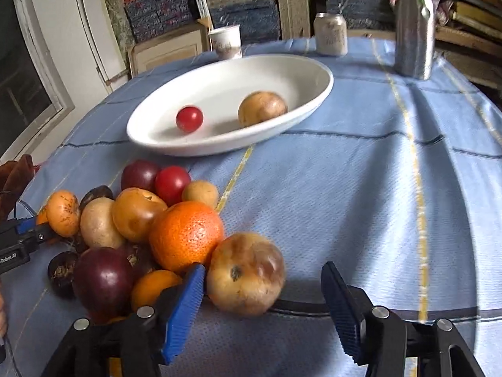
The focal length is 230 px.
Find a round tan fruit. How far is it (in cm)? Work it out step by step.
Pixel: (247, 274)
Opposite edges: (210, 264), (283, 284)
Size in the image = sqrt((283 - 210)**2 + (284 - 264)**2) = 76 px
True size ~ 3.8 cm
Distance = focal length * true size / size in the image = 230 * 3.8 / 76 = 11.5 cm
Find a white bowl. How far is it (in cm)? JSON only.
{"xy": [217, 87], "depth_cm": 32.6}
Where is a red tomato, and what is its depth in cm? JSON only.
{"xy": [190, 118], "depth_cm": 22.7}
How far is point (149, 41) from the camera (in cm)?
113.3
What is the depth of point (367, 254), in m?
0.126
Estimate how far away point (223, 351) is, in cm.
10.7
